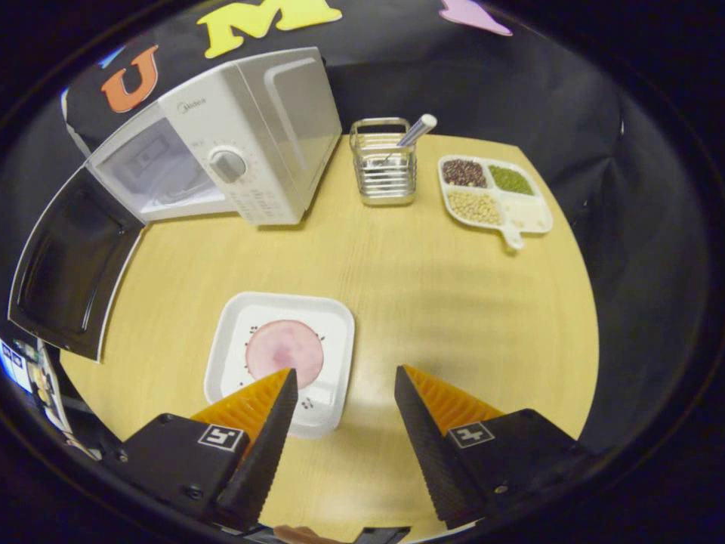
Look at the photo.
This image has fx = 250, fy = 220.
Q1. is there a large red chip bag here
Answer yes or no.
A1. no

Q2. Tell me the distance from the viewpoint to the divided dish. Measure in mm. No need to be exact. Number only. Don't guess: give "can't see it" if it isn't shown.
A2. 283

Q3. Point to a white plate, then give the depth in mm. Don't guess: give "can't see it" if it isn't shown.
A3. (334, 317), 233mm

